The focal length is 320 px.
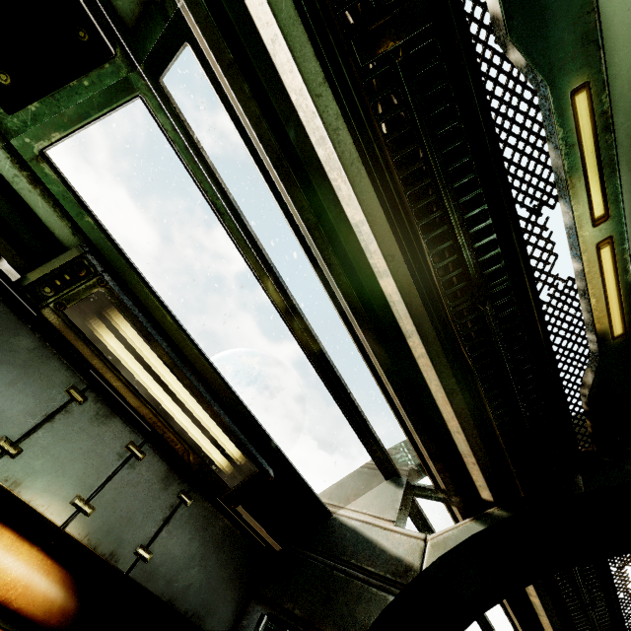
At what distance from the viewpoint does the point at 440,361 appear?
1860 millimetres

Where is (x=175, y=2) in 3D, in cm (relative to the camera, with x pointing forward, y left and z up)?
(137, 61, 136)

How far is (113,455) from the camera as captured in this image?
203 centimetres

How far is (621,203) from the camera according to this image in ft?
5.19

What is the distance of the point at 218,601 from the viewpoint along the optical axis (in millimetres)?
2379

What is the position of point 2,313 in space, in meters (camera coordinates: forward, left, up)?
(1.74, 1.73, 0.01)

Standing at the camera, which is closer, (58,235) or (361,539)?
(58,235)

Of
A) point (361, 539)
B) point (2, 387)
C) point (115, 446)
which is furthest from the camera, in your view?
point (361, 539)

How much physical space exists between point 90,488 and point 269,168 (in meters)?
2.15

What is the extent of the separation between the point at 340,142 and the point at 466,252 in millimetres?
820

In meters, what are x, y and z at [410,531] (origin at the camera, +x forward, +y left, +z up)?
(2.43, -0.73, -1.66)

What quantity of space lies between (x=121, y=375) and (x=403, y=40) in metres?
2.24

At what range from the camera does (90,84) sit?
5.26 ft

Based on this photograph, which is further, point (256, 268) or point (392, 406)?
point (392, 406)

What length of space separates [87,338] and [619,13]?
9.67ft

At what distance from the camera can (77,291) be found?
177cm

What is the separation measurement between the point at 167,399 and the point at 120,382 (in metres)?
0.30

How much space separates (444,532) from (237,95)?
305 centimetres

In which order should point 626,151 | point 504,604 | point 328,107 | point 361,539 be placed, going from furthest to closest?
point 504,604 → point 361,539 → point 626,151 → point 328,107

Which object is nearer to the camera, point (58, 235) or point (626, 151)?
point (626, 151)

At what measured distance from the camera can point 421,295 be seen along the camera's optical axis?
1.66 metres

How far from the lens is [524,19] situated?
1.26 m

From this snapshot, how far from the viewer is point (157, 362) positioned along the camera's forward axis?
6.61 feet
